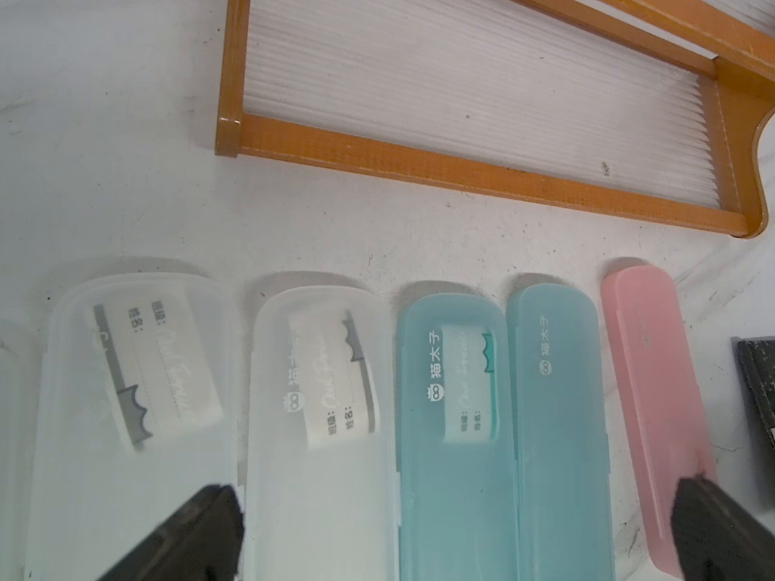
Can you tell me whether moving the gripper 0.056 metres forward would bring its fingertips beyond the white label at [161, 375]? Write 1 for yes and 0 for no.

0

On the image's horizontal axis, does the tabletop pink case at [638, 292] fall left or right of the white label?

Right.

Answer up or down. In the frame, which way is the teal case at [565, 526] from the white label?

Down.

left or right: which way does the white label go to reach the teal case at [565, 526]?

Right.

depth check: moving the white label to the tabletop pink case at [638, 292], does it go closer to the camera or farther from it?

Farther.

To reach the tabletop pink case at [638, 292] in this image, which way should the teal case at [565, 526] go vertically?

Up.

